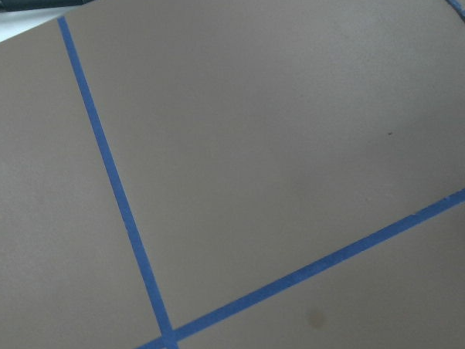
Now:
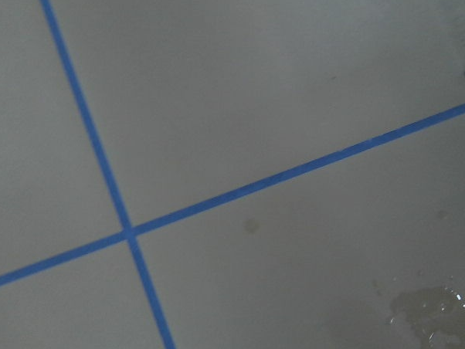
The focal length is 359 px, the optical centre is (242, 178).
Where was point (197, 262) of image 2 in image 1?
out of view
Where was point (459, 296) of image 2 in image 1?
out of view
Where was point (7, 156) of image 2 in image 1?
[37, 256]
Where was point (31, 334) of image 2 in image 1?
out of view
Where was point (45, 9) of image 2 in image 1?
[82, 106]
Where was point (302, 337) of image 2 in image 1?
out of view
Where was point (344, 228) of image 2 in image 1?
[440, 313]
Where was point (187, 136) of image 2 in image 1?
[230, 215]
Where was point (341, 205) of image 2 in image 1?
[428, 282]
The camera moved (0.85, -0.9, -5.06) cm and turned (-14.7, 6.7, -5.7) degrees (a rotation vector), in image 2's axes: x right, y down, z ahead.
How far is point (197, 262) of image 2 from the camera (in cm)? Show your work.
Same point in image 1: out of view, so can't triangulate
Depth ~ 36.3 cm
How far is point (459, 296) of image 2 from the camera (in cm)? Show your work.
Same point in image 1: out of view, so can't triangulate
Depth ~ 36.7 cm
